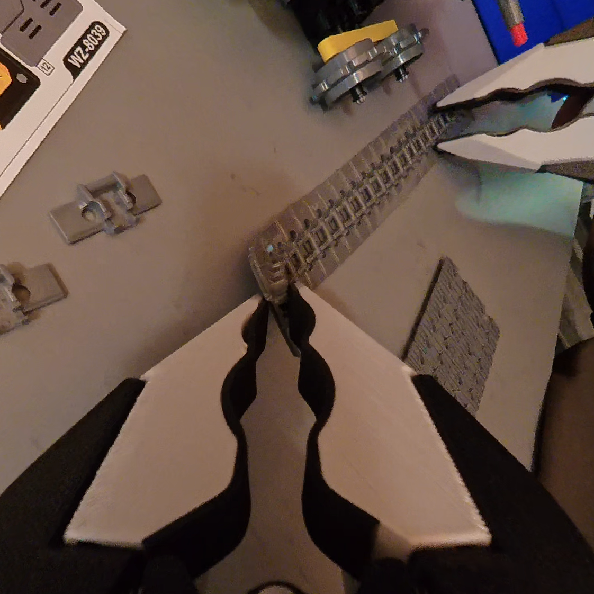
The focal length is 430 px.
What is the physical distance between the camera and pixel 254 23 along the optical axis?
0.718 feet

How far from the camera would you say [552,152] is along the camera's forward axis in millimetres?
278

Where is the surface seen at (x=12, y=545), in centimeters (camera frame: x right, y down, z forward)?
(-4.2, 3.7, 5.8)

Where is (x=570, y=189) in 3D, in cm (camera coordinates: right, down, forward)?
(29.8, -11.3, 49.5)

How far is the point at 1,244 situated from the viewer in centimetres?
12.7

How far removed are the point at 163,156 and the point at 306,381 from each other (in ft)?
0.36

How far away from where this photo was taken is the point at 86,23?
0.530ft

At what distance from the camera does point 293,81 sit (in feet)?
0.75

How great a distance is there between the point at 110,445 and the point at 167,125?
13.8 cm

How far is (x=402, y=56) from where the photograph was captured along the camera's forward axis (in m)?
0.23

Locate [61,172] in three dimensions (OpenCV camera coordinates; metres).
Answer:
(-0.079, -0.040, 0.144)

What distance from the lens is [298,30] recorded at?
0.785 ft

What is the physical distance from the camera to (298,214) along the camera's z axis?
0.21 meters

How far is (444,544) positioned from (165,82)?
0.18 metres

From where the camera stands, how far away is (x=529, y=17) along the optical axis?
0.39 meters
